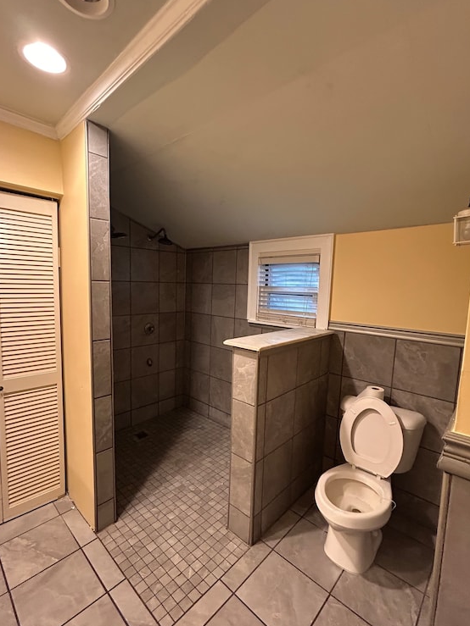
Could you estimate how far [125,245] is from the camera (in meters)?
2.73

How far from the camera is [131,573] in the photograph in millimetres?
1477

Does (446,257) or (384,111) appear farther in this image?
(446,257)

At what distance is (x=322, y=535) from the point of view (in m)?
1.80

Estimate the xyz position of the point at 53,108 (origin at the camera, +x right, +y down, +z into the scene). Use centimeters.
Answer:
(-95, -106, 149)

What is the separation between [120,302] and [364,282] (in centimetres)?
211

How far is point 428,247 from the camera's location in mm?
1818

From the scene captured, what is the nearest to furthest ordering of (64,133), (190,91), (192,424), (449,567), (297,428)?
(449,567) → (190,91) → (64,133) → (297,428) → (192,424)

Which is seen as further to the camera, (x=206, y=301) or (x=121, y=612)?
(x=206, y=301)

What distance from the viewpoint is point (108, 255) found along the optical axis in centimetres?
162

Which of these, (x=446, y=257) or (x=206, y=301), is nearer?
(x=446, y=257)

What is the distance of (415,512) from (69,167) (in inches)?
119

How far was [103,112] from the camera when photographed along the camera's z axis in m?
1.42

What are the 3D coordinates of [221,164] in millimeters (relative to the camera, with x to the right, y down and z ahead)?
(-88, -866, 1719)

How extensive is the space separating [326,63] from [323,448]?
2331mm

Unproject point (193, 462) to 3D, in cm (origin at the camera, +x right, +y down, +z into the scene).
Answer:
(-35, 126, 245)

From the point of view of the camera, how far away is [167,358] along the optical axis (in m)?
3.25

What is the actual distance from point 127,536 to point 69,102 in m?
2.40

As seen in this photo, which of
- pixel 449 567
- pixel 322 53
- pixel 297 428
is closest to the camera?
pixel 449 567

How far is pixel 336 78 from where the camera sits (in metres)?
1.12

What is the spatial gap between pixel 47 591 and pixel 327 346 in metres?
2.09

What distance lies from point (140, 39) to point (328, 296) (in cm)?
178

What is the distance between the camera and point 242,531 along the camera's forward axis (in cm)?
174
